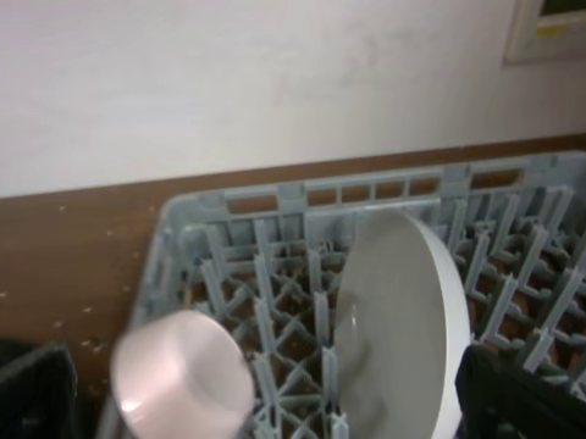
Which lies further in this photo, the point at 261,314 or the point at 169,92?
the point at 169,92

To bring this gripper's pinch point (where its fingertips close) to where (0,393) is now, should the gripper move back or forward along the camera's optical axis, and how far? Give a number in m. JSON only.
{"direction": "back", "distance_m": 0.029}

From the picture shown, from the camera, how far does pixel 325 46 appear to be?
1.885 feet

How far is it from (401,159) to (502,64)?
0.645 ft

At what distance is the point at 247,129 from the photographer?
644 millimetres

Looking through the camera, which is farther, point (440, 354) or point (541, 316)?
point (541, 316)

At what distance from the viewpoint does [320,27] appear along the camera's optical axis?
0.558 m

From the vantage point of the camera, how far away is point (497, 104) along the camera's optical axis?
25.62 inches

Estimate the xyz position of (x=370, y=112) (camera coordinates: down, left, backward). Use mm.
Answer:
(-171, -122, -644)

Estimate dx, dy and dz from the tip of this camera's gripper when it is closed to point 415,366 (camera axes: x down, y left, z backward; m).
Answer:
(0.061, -0.088, -0.170)

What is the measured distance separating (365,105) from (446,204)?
0.224 m

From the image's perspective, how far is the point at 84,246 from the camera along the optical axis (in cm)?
56.7

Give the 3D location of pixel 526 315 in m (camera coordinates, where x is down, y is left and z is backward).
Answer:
(0.098, -0.238, -0.423)

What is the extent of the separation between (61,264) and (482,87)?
0.684 meters

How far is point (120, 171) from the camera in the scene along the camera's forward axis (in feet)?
2.209

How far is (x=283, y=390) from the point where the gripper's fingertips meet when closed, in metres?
0.301

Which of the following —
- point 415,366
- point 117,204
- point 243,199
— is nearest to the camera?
point 415,366

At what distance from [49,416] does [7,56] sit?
0.650m

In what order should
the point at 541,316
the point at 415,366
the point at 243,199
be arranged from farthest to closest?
the point at 243,199 → the point at 541,316 → the point at 415,366

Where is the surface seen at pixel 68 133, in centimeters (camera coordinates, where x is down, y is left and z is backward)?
(-14.2, 36.9, -62.1)

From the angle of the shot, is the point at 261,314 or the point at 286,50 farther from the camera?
the point at 286,50

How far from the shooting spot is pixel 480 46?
593mm

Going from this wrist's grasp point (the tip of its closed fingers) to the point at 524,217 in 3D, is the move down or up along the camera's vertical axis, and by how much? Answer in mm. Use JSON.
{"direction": "up", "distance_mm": 37}

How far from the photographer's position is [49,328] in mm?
456

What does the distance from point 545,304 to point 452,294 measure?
263 mm

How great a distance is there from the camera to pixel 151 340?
0.284 m

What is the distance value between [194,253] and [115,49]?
1.046 feet
